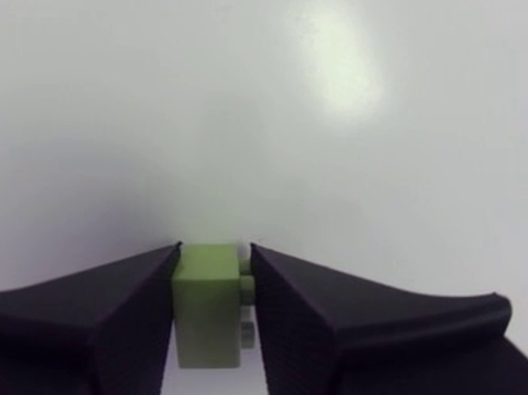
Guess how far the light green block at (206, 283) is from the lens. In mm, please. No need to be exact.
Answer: It's about 91 millimetres away.
